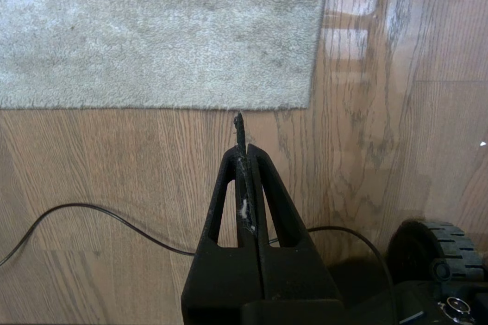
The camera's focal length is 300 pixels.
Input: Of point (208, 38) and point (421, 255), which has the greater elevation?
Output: Of point (208, 38) and point (421, 255), point (421, 255) is higher.
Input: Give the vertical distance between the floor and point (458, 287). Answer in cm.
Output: Point (458, 287) is 15.5 centimeters above the floor.
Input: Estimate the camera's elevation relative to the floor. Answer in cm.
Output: The camera is 45.6 centimeters above the floor.
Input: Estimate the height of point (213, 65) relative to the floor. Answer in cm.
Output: Relative to the floor, the height of point (213, 65) is 2.0 centimeters.
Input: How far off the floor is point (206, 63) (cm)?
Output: Measured up from the floor, point (206, 63) is at 1.9 centimeters.
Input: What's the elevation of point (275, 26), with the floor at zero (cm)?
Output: Measured up from the floor, point (275, 26) is at 2.0 centimeters.
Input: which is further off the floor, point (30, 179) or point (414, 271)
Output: Of point (30, 179) and point (414, 271), point (414, 271) is higher.
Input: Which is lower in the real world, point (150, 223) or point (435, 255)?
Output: Of point (150, 223) and point (435, 255), point (150, 223) is lower.
